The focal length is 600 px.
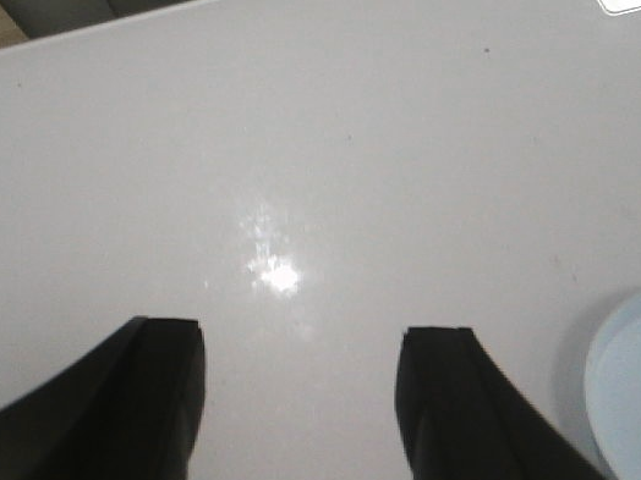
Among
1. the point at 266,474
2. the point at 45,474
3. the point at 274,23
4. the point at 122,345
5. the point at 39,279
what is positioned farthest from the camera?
the point at 274,23

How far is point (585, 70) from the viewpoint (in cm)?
57.0

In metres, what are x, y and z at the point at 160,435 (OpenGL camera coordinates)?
(-0.023, -0.028, -0.086)

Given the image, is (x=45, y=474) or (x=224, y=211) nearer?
(x=45, y=474)

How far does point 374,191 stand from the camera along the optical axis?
1.752 feet

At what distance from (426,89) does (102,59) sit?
36.1 centimetres

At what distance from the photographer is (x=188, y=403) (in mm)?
101

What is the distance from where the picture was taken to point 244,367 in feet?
1.543

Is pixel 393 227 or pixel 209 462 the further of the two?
pixel 393 227

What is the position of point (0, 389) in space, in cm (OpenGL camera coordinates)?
(-25.9, -12.1, -48.6)

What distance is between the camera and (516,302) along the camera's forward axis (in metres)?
0.468

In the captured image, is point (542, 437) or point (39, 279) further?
point (39, 279)

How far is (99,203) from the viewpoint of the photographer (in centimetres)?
56.6

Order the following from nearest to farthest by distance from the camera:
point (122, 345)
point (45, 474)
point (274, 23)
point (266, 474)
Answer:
point (45, 474) < point (122, 345) < point (266, 474) < point (274, 23)

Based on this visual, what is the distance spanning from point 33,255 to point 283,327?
0.248 metres

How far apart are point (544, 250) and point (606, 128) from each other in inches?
5.40

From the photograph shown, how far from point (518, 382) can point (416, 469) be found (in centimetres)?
37.0

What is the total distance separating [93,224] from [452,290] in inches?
12.97

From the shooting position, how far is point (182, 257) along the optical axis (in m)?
0.526

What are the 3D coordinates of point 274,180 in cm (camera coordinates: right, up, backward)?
(-4.3, 5.6, -55.4)

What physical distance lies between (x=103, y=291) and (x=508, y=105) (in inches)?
15.84

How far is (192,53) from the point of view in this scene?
652 millimetres

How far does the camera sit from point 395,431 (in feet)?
1.421
